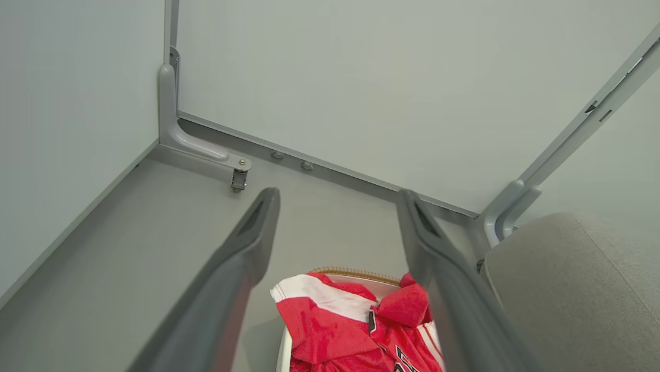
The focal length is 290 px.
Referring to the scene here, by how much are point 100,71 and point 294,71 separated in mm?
376

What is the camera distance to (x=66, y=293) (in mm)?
441

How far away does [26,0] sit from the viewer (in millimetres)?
250

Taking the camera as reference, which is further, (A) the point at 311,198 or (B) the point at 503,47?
(A) the point at 311,198

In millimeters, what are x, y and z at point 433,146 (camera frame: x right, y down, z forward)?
(274, -106, 765)

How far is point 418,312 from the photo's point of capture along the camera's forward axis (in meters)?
0.454

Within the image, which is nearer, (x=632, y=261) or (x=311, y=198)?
(x=632, y=261)

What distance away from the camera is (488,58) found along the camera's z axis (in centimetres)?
62.1

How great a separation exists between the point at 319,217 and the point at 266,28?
17.95 inches

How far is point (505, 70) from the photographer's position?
0.636 metres

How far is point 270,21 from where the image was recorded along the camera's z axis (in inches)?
23.45

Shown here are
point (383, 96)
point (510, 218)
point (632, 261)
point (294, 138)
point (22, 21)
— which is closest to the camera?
point (22, 21)

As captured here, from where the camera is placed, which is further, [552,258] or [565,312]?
[552,258]

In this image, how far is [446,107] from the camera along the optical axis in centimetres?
69.6

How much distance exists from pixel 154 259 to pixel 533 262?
0.724 m

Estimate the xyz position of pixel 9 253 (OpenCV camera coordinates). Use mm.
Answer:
(-390, 83, 332)

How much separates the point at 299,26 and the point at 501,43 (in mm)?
430

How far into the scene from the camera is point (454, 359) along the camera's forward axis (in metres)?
0.064

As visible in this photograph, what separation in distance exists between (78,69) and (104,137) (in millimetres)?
128

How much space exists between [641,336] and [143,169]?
37.56 inches

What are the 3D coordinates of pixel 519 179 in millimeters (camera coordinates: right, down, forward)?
(536, -18, 814)

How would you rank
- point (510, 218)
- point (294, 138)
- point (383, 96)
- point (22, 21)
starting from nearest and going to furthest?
1. point (22, 21)
2. point (383, 96)
3. point (294, 138)
4. point (510, 218)

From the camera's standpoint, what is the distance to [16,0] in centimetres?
24.1
